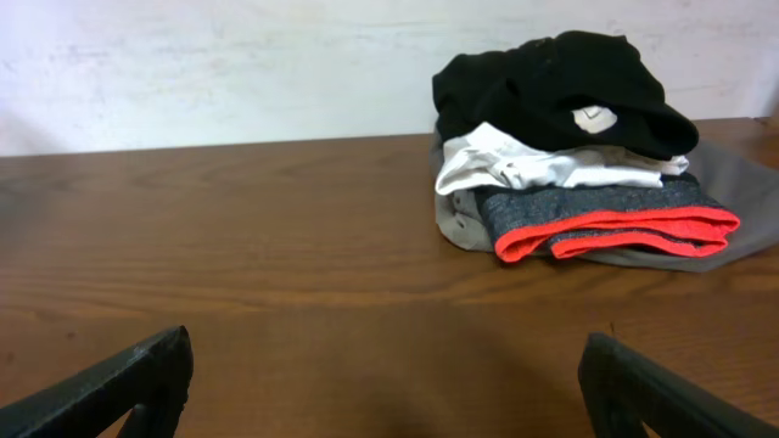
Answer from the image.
**Question:** Could you work out how far sideways the hand must move to line up with the dark cloth at pixel <517, 89> in cm?
**Answer:** 10.4 right

**Question:** The dark cloth at pixel <517, 89>: still ahead of the fingertips after they advance 50cm in the direction they face? (Y/N)
**Answer:** N.

